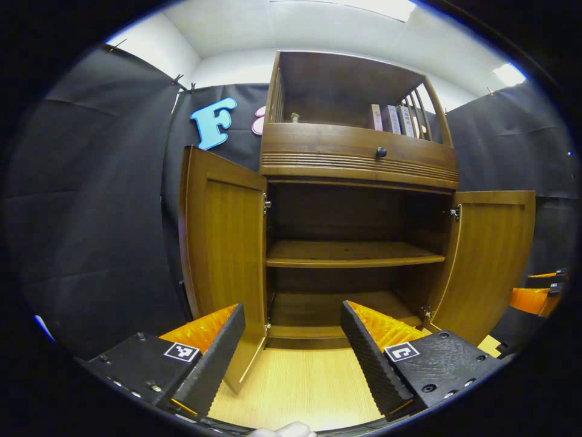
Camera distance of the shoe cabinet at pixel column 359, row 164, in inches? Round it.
Around 17 in.

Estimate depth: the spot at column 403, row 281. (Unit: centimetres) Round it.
72 cm.

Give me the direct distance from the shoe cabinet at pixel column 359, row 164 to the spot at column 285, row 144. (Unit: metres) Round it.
0.18 m

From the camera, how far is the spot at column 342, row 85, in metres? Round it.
It's 0.64 m away.

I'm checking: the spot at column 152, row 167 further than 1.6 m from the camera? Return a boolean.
False

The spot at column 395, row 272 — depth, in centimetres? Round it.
Roughly 81 cm.

